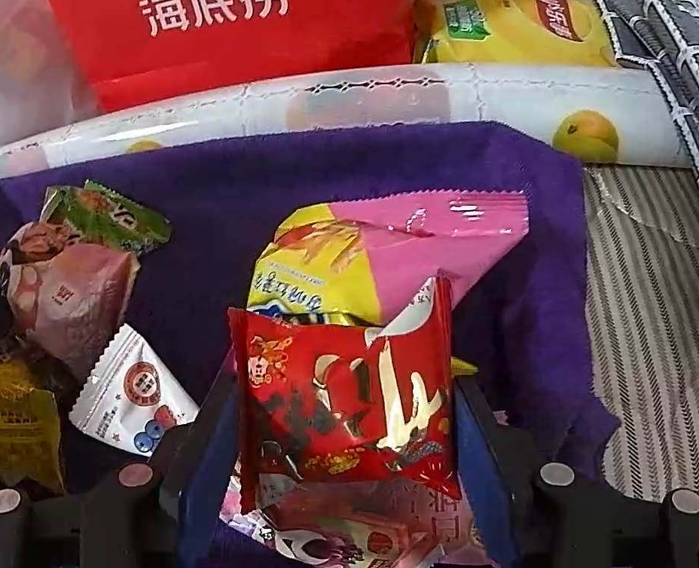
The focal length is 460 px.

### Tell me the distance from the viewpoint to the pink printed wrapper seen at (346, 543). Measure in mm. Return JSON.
{"answer_mm": 111}

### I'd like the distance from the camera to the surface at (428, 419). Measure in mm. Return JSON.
{"answer_mm": 106}

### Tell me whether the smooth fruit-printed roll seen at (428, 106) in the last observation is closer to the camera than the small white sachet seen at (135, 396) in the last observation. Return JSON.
{"answer": false}

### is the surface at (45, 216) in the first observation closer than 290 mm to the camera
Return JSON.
{"answer": true}

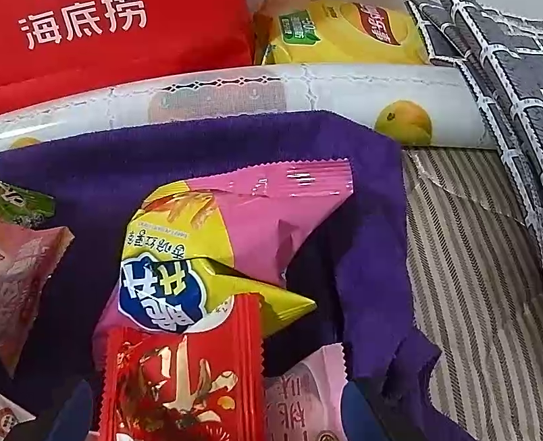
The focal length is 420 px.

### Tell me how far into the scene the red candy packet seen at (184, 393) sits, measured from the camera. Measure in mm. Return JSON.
{"answer_mm": 125}

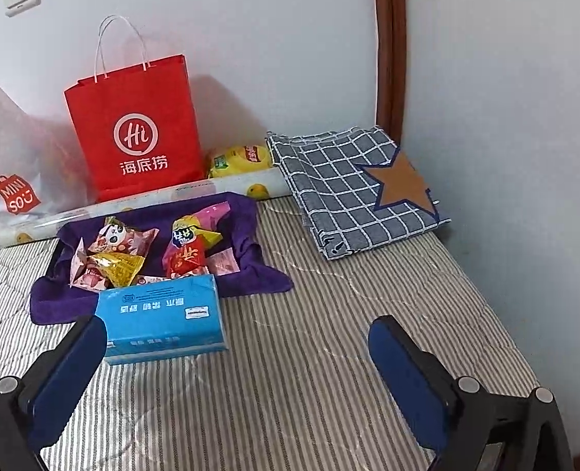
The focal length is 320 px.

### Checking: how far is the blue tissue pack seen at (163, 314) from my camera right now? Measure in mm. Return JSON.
{"answer_mm": 326}

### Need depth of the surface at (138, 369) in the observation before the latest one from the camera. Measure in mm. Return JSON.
{"answer_mm": 134}

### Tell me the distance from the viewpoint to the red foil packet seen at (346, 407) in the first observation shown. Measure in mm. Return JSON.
{"answer_mm": 108}

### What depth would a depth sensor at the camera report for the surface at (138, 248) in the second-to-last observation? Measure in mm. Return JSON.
{"answer_mm": 145}

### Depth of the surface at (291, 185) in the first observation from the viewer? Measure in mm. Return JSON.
{"answer_mm": 234}

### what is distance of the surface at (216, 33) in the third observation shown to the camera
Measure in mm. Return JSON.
{"answer_mm": 540}

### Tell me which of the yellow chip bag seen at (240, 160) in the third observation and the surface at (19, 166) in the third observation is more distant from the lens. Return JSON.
{"answer": "yellow chip bag seen at (240, 160) in the third observation"}

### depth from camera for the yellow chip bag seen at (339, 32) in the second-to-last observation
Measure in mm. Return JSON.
{"answer_mm": 298}

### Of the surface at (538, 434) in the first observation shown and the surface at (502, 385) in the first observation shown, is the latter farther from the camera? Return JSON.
{"answer": true}

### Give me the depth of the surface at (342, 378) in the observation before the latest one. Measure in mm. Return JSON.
{"answer_mm": 150}

